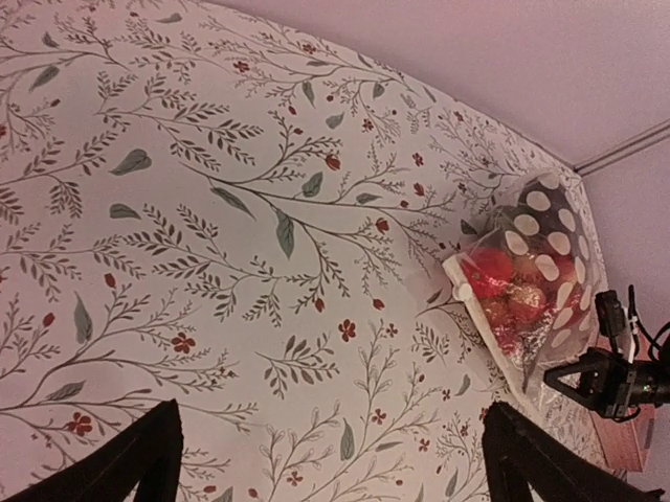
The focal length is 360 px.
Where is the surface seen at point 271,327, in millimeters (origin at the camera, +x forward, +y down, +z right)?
(250, 59, -43)

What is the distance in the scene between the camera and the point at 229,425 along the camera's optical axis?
214 mm

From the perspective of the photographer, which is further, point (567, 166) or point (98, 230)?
point (567, 166)

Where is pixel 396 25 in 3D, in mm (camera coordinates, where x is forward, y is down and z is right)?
(367, -264, 77)

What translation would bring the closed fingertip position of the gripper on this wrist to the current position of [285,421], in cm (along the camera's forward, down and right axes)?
(14.0, 7.4, -3.4)

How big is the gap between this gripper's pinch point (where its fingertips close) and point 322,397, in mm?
171

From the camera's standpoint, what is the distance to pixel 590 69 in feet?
1.37

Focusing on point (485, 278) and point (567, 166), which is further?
point (567, 166)

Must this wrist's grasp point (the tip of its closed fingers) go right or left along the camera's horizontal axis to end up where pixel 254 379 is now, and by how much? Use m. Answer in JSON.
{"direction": "left", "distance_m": 0.054}

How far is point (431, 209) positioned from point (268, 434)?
0.27 m

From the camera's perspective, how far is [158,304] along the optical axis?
0.21 m

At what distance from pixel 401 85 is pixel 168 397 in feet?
1.37

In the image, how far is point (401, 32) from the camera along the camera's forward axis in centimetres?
37.8

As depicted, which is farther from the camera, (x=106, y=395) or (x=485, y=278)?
(x=485, y=278)

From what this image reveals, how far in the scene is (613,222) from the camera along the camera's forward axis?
0.68m

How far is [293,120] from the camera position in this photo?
1.024ft

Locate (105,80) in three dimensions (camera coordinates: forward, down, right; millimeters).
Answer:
(230, -136, -185)

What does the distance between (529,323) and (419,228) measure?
146 millimetres

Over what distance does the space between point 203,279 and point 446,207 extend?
274mm

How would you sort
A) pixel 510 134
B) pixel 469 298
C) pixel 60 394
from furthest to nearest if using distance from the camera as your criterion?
pixel 510 134 → pixel 469 298 → pixel 60 394

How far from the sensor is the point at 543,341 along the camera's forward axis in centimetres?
31.6

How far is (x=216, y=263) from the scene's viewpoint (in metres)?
0.24

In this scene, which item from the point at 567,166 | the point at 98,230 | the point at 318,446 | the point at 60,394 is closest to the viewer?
the point at 60,394

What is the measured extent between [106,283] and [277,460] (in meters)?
0.17

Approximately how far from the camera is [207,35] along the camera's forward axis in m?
0.29

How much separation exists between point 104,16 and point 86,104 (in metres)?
0.11

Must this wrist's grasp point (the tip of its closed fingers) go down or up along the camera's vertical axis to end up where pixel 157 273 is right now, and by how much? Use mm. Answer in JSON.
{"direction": "up", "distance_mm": 34}
